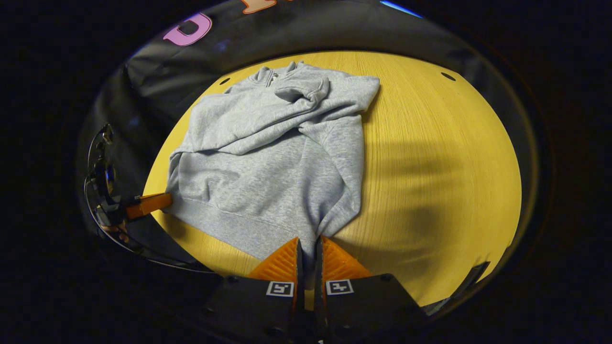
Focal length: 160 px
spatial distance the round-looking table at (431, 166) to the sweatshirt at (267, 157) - 22.2 cm
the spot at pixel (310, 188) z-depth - 16.2 cm
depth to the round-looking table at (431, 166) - 15.5 cm
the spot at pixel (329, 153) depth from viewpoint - 17.9 cm
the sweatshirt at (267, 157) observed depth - 19.9 cm
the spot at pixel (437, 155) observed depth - 15.7 cm
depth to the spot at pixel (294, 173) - 18.5 cm
